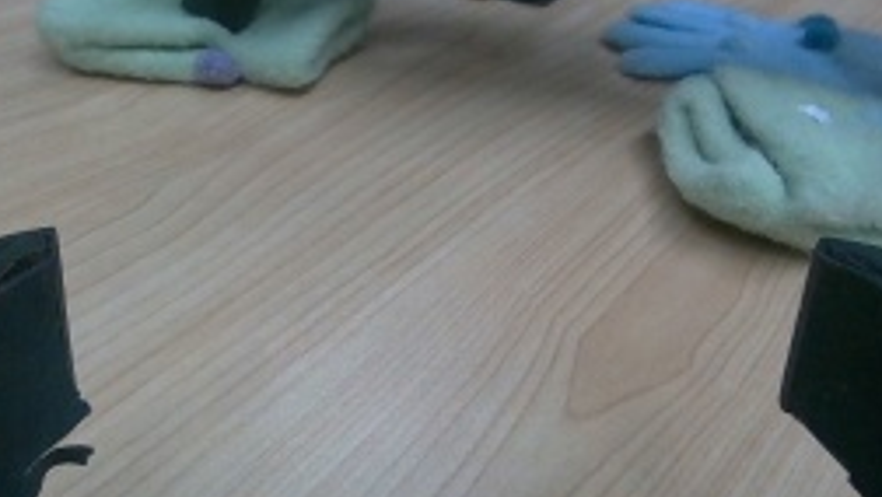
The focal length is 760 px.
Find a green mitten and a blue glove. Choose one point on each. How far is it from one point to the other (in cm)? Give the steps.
Green mitten: at (117, 29), depth ≈ 26.7 cm
Blue glove: at (680, 36), depth ≈ 29.3 cm
Offset across the image ≈ 21.0 cm
Depth offset = 29.3 − 26.7 = 2.6 cm
Straight-line distance = √(offset across the image² + depth offset²) = √(21.0² + 2.6²) = 21.2 cm
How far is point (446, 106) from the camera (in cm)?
26.4
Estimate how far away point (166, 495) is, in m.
0.143
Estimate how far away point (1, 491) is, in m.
0.078
